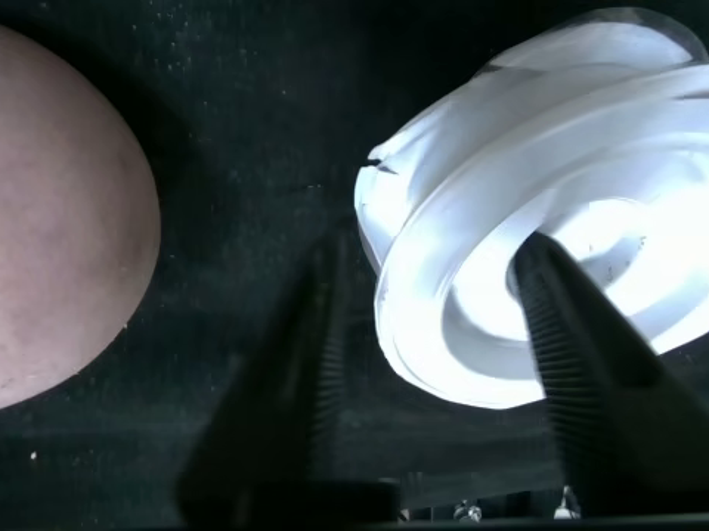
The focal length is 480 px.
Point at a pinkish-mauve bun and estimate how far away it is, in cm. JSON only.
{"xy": [16, 221], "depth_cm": 6.5}
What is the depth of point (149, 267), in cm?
9.2
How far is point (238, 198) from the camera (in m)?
0.117
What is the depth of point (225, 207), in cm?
11.8
